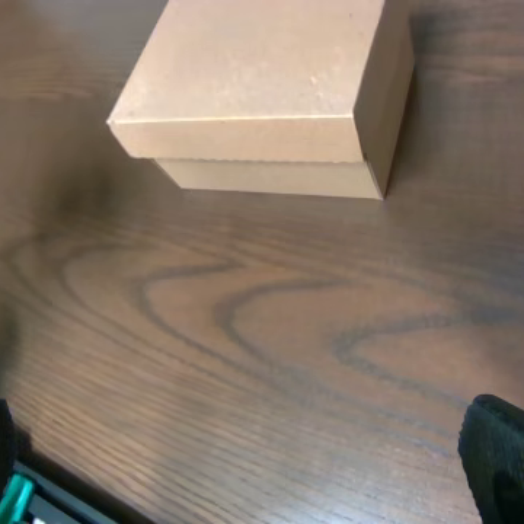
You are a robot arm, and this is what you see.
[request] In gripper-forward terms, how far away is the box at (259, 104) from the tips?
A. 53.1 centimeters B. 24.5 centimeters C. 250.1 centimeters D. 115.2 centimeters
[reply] B.
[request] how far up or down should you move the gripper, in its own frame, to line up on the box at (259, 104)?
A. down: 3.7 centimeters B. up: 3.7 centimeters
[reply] B.
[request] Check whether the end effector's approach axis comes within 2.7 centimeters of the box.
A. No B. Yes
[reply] A.
